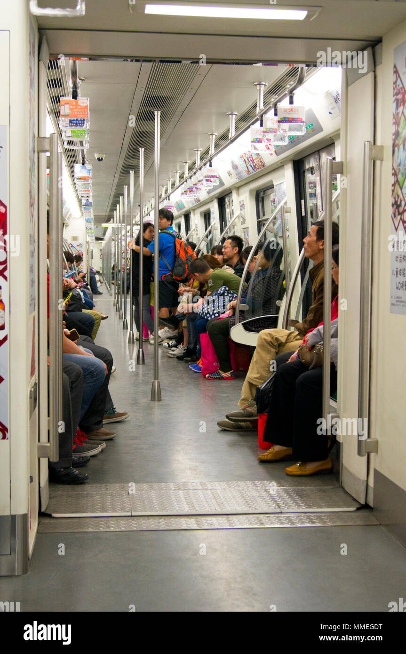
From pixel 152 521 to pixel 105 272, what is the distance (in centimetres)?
3815

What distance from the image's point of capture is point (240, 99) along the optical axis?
7.07 metres

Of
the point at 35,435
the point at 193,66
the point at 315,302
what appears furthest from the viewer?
the point at 193,66

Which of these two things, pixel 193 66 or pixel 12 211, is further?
pixel 193 66

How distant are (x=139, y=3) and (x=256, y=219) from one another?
715 cm

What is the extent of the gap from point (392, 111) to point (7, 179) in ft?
5.92

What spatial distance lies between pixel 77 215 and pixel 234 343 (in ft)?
47.1

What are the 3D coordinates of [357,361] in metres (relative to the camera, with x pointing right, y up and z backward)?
(0.81, -0.18, -3.29)

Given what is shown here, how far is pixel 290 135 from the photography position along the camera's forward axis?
6254mm

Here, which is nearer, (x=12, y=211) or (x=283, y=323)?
(x=12, y=211)

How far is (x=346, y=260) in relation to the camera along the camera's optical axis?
344cm

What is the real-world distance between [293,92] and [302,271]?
2.17 metres

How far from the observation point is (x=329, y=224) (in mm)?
3219

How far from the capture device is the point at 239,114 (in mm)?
7789

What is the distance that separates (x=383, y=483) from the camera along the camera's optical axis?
3104mm

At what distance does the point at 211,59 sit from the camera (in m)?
3.27

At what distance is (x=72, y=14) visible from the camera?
242 centimetres

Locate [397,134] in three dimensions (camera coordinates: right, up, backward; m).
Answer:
(0.90, 0.89, -2.91)

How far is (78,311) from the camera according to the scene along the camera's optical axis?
627 centimetres

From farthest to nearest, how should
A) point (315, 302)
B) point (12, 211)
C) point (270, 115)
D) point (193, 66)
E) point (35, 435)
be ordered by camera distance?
point (270, 115) → point (193, 66) → point (315, 302) → point (35, 435) → point (12, 211)

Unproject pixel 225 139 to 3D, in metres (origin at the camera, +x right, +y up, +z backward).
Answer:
(0.33, 2.79, -9.29)

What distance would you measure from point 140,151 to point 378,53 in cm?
555

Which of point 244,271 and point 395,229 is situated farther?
point 244,271
